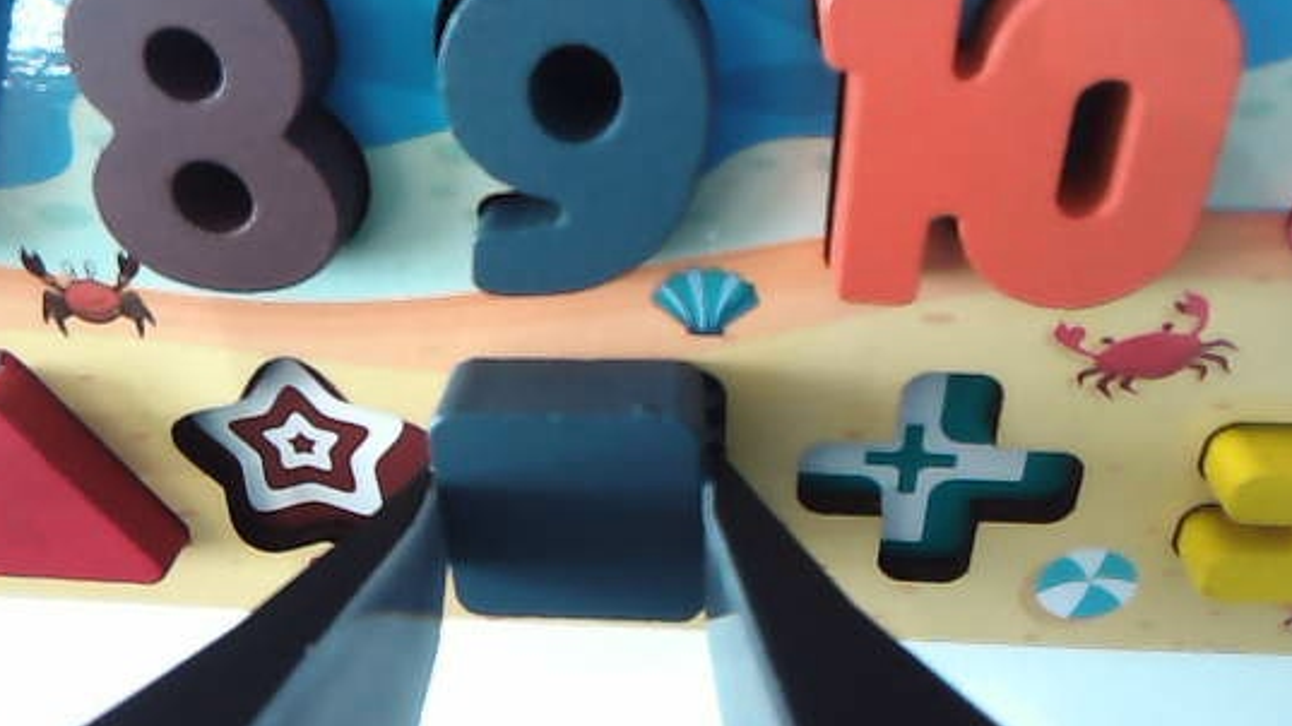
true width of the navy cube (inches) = 1
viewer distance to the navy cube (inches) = 5
